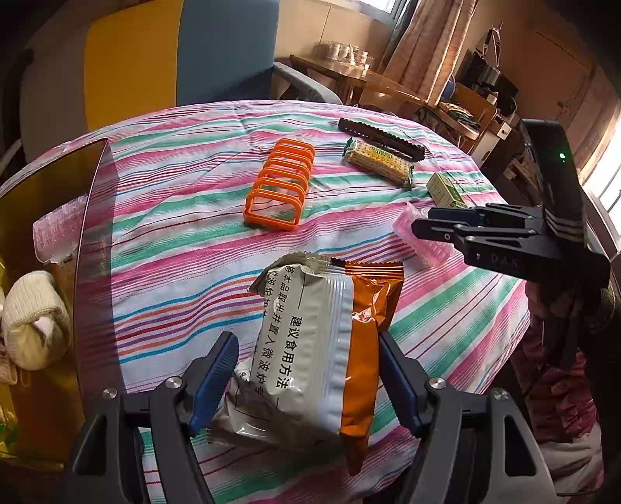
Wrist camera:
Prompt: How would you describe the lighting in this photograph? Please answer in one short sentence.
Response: The scene is lit unevenly, with bright daylight entering at the windows and darker areas around the edges.

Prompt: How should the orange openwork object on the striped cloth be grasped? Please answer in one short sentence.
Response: It should be gripped gently across its narrow sides, so that its thin bars are not bent.

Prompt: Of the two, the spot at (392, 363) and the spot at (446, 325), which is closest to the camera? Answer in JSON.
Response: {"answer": "spot at (392, 363)"}

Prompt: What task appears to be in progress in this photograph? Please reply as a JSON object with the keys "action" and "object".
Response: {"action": "grasping", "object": "white and orange packet"}

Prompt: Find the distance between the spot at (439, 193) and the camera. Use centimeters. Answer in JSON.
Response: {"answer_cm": 28.0}

